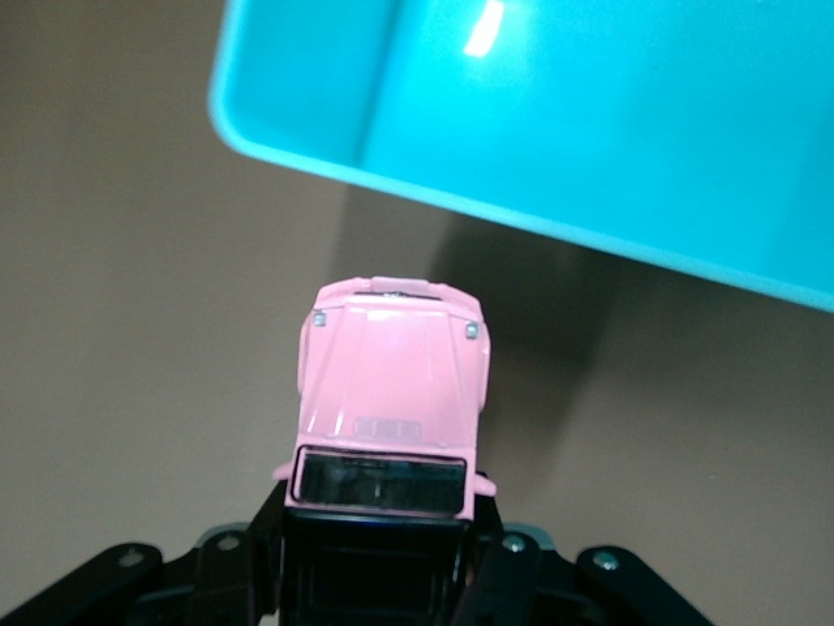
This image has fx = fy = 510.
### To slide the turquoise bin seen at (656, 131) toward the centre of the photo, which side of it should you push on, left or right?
Right.

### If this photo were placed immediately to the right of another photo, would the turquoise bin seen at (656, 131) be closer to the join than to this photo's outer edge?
No.

